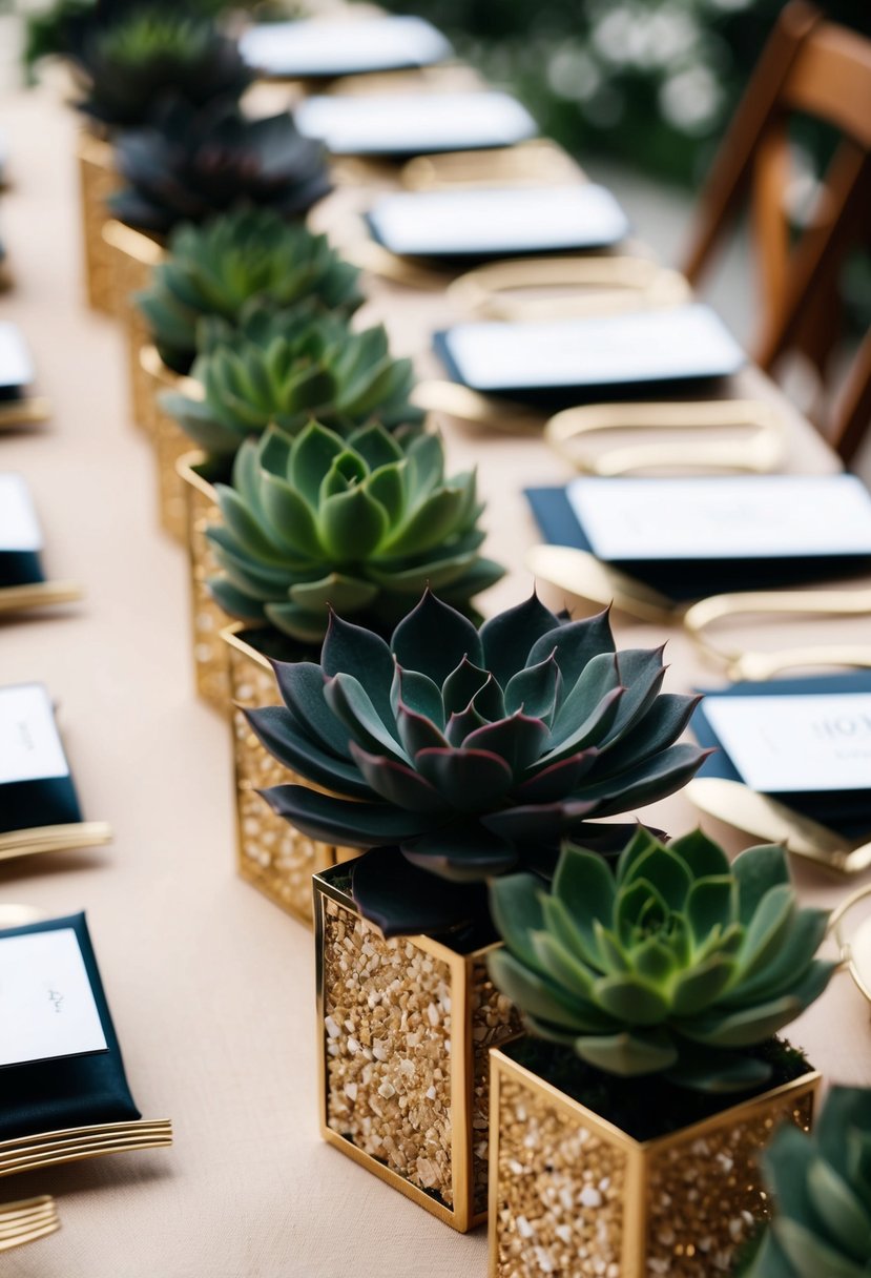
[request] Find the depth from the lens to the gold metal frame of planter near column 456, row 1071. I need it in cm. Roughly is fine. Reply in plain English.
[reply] The depth of the gold metal frame of planter near column 456, row 1071 is 70 cm.
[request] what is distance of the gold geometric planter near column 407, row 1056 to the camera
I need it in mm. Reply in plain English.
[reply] From the viewpoint of this photo, the gold geometric planter near column 407, row 1056 is 723 mm away.
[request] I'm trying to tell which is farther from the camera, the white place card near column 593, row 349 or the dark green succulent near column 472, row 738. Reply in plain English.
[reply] Depth comparison of the white place card near column 593, row 349 and the dark green succulent near column 472, row 738: the farther is the white place card.
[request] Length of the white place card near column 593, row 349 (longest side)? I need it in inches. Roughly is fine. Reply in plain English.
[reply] The true length of the white place card near column 593, row 349, not its pixel size, is 6 in.
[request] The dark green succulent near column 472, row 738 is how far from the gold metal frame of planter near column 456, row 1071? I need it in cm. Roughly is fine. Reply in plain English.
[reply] The real-world distance between the gold metal frame of planter near column 456, row 1071 and the dark green succulent near column 472, row 738 is approximately 9 cm.
